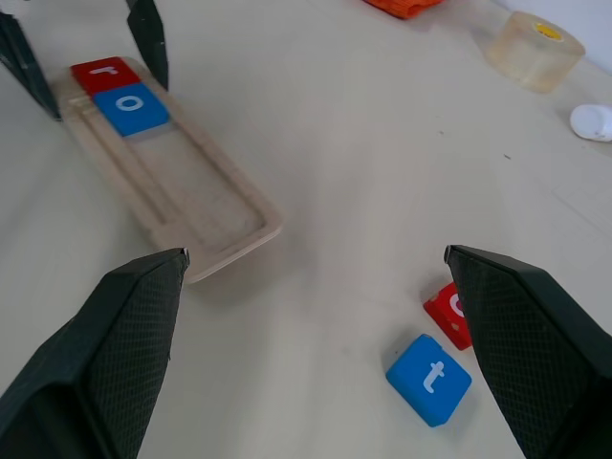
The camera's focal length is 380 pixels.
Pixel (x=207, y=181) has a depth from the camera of 0.214 m.
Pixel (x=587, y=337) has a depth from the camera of 0.060 m.
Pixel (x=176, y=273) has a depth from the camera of 0.096 m.
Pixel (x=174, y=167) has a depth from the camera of 0.214 m.
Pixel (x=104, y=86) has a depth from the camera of 0.233 m.
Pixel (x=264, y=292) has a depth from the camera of 0.190 m.
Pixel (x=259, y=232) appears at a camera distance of 0.199 m.
